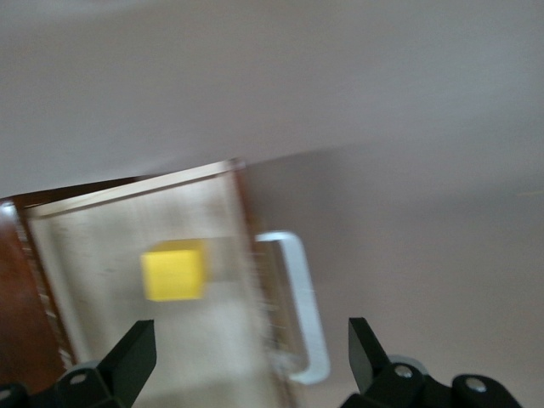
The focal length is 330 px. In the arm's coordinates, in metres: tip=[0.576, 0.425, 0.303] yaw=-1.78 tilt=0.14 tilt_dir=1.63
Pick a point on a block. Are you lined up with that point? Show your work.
Block: at (173, 269)
Where the gripper would land: (285, 237)
Gap right in the image: about -0.095 m
Gap up in the image: about -0.017 m
Image right, in the arm's axes = (cos(yaw), sin(yaw)) = (cos(-1.78), sin(-1.78)) = (-0.208, -0.978)
Image up, in the arm's axes = (-sin(yaw), cos(yaw)) = (0.978, -0.208)
Move = gap right * image right + gap up * image up = -0.095 * (-0.208, -0.978) + (-0.017) * (0.978, -0.208) = (0.003, 0.096) m
New position = tip + move = (0.576, 0.425) + (0.003, 0.096) = (0.579, 0.521) m
Distance to move = sqrt(0.003^2 + 0.096^2) = 0.096 m
Lined up (within 0.02 m)? 0.096 >= 0.02, so no
